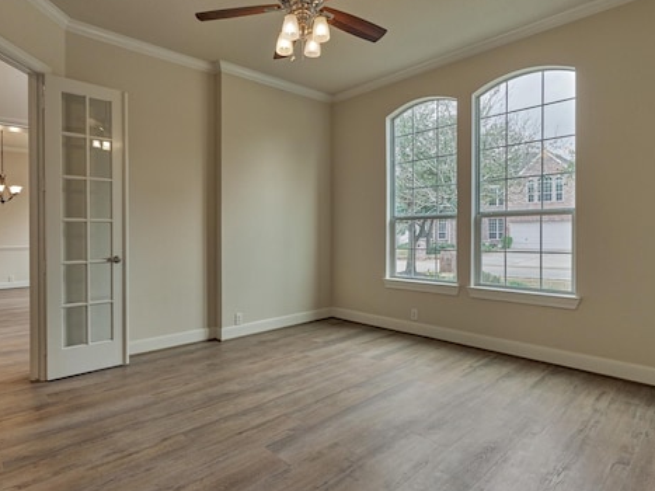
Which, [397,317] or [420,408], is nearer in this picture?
[420,408]

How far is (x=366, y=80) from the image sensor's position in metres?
4.96

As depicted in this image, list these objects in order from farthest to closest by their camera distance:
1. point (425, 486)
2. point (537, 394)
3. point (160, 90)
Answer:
point (160, 90)
point (537, 394)
point (425, 486)

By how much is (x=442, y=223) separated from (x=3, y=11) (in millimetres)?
4316

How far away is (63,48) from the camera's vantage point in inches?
125

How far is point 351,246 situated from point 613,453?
3421mm

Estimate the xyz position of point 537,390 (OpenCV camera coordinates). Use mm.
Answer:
(1544, 1077, 3227)

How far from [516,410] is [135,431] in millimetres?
2466

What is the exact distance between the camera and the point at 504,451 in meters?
2.36

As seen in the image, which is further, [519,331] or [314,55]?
[519,331]

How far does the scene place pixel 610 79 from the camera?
347 cm

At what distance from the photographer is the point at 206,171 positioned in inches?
168

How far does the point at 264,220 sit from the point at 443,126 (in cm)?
228

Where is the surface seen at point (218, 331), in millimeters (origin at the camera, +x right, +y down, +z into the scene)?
(-1213, 943, 4323)

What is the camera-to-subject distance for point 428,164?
4731 millimetres

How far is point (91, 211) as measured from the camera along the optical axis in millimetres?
3234

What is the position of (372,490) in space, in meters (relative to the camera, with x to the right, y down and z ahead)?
(0.20, 1.14, 1.94)

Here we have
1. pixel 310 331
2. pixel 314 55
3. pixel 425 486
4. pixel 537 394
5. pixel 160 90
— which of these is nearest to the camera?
pixel 425 486

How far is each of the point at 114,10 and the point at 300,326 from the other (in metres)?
3.81

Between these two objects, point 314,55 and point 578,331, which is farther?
point 578,331

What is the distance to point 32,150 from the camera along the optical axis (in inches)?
116

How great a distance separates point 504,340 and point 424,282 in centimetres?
97

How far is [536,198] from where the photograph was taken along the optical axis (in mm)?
3929
